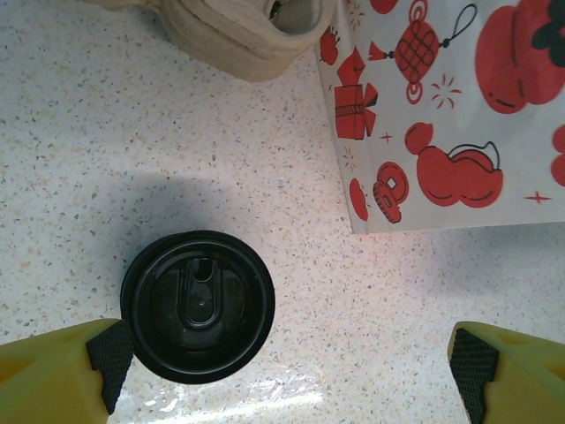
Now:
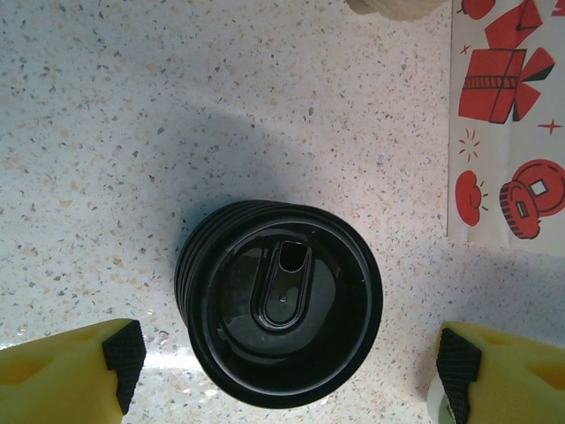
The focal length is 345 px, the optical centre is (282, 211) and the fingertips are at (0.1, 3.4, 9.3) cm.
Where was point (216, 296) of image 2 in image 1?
[149, 309]
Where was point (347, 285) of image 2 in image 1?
[249, 284]
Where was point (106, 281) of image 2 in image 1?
[67, 319]
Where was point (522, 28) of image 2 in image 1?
[356, 70]
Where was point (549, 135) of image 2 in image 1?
[387, 144]
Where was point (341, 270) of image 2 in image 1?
[245, 274]
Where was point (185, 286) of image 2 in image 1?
[122, 306]
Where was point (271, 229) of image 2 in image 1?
[182, 252]
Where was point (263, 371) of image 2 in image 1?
[194, 358]
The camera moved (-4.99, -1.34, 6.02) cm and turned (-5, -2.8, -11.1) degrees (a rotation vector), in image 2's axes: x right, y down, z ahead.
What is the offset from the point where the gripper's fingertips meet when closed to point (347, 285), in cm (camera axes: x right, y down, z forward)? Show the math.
Match in image 1: (249, 284)
Lens distortion: small
With the camera's turn undone = (249, 284) rotated by (5, 2.8, 11.1) degrees = (256, 247)
Shift in x = 256 − 347 = -91 px
Pixels from centre = 256 − 282 = -26 px
Depth = (focal length × move right − pixels from centre × move ahead) / shift = (345 × (-4.99) − (-26) × 6.02) / (-91) = (-1721.55 − (-156.52)) / (-91) = -1565.03 / (-91) = 17.2 cm
Right of the camera = (x − centre x) × depth / focal length = (347 − 282) × 17.2 / 345 = 3.2 cm
Down from the camera = (y − centre y) × depth / focal length = (285 − 211) × 17.2 / 345 = 3.7 cm
Offset = (right, down, depth) − fingertips = (3.2, 3.7, 17.2) − (0.1, 3.4, 9.3) = (3.1, 0.3, 7.9) cm
Would closing now pinch that exact spot? no
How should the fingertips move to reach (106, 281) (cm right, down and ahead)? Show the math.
Match in image 1: (67, 319)
Lens distortion: small
With the camera's turn undone = (67, 319) rotated by (5, 2.8, 11.1) degrees = (80, 245)
Shift in y = 245 − 281 = -36 px
Pixels from centre = 245 − 211 = 34 px
Depth = (focal length × move down − pixels from centre × move ahead) / shift = (345 × (-1.34) − 34 × 6.02) / (-36) = (-462.3 − 204.68) / (-36) = -666.98 / (-36) = 18.5 cm
Right of the camera = (x − centre x) × depth / focal length = (106 − 282) × 18.5 / 345 = -9.4 cm
Down from the camera = (y − centre y) × depth / focal length = (281 − 211) × 18.5 / 345 = 3.8 cm
Offset = (right, down, depth) − fingertips = (-9.4, 3.8, 18.5) − (0.1, 3.4, 9.3) = (-9.5, 0.4, 9.2) cm
Would closing now pinch that exact spot? no
